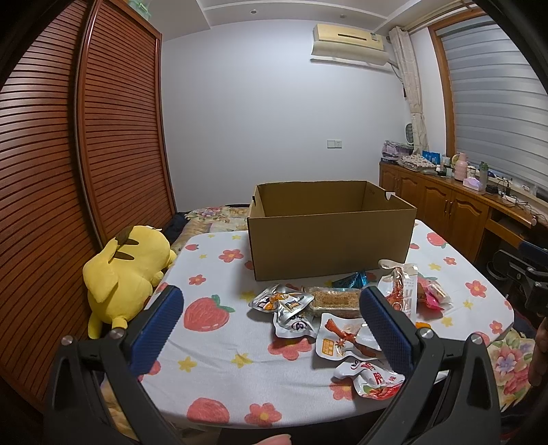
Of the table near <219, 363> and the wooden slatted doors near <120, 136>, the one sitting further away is the wooden slatted doors.
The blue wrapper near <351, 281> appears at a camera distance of 12.9 inches.
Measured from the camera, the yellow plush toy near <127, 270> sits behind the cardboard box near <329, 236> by 8.6 inches.
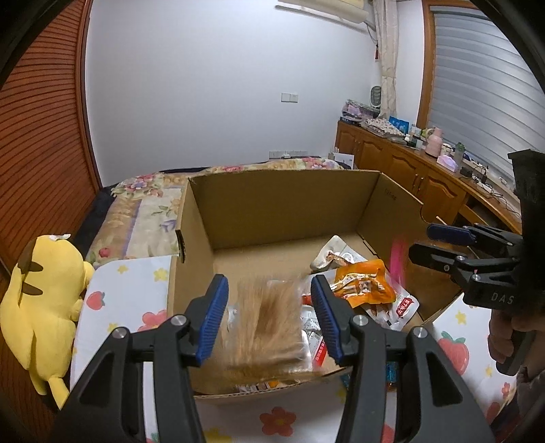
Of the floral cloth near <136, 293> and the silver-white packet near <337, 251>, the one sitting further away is the silver-white packet.
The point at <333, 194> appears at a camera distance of 12.4 inches.
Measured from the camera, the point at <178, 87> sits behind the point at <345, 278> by 44.6 inches.
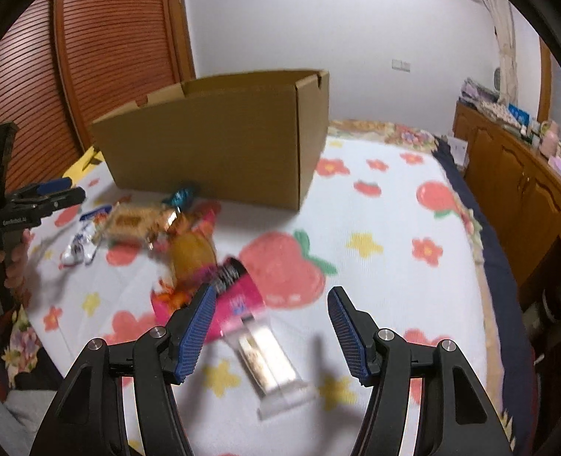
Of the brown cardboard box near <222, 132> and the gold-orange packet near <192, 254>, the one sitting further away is the brown cardboard box.
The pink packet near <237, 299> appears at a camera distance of 6.2 inches.
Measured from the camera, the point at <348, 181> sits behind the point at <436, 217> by 2.3 inches.
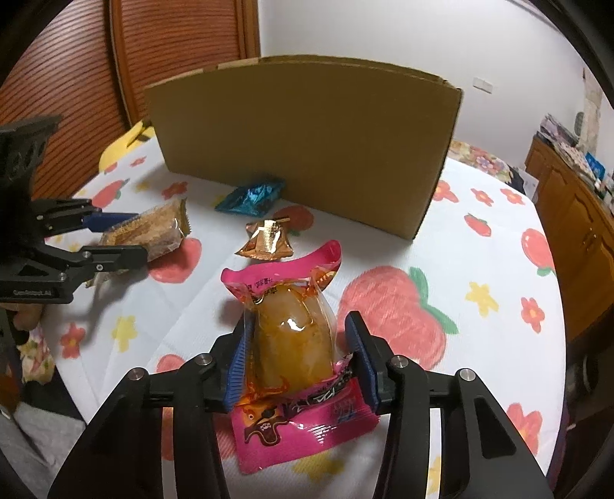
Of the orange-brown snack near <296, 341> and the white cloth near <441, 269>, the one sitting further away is the white cloth.
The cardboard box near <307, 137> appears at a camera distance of 6.0 inches.
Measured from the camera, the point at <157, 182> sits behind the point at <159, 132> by 1.3 inches.
